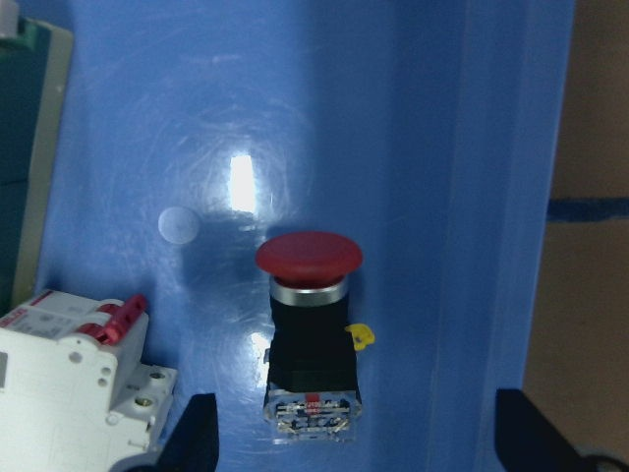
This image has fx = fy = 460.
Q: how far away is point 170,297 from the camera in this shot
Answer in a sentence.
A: The depth of point 170,297 is 186 mm.
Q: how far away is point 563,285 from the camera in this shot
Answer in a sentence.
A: The depth of point 563,285 is 195 mm.
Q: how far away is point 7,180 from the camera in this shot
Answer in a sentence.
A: The depth of point 7,180 is 149 mm.
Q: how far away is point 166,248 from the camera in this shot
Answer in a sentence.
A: The depth of point 166,248 is 181 mm.
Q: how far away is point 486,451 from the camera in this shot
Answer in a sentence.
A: The depth of point 486,451 is 182 mm.
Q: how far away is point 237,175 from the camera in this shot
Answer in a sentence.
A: The depth of point 237,175 is 175 mm.
